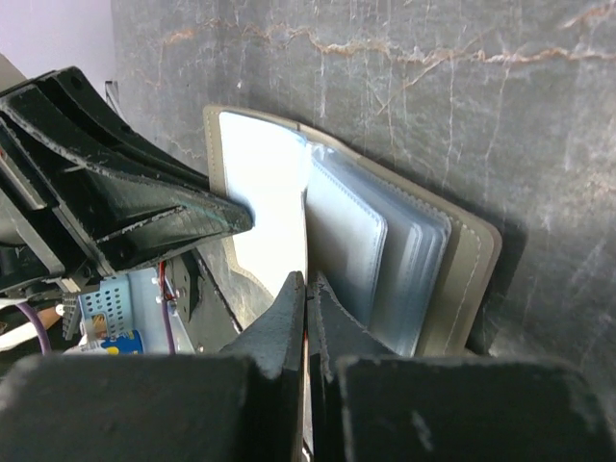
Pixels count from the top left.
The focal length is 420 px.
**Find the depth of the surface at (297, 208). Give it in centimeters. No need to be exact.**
17 centimeters

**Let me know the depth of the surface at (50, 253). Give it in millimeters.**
209 millimeters

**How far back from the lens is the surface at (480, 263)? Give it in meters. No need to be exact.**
0.11 meters

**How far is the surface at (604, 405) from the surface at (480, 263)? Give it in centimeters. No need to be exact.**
4 centimeters

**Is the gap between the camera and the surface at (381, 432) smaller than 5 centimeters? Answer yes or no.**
Yes

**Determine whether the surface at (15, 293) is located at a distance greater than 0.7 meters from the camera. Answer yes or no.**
No

